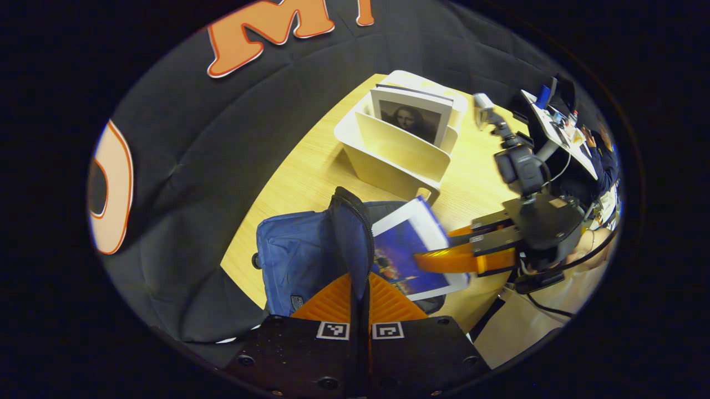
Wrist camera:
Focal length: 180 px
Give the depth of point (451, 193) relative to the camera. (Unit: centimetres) 41.8 centimetres
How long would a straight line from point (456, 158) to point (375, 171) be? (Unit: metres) 0.279 metres
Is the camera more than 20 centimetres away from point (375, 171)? Yes
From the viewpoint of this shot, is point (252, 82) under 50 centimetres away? Yes
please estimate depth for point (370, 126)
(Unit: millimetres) 366 millimetres
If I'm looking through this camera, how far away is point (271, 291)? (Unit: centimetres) 31.4 centimetres
